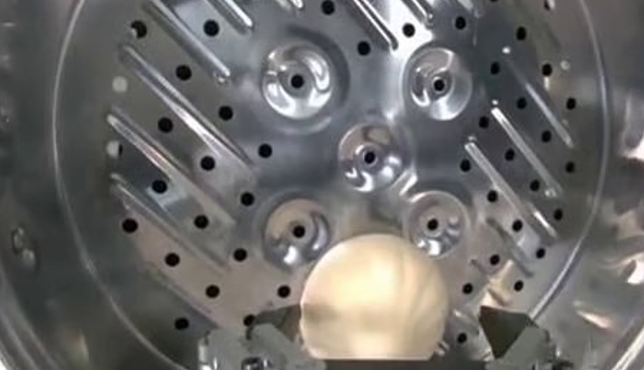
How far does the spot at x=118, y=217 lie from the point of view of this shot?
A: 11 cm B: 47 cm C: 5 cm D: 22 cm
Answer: D
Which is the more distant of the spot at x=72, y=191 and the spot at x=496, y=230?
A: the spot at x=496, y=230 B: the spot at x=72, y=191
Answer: A
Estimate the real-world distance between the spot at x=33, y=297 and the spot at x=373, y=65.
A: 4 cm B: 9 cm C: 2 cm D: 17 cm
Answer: D
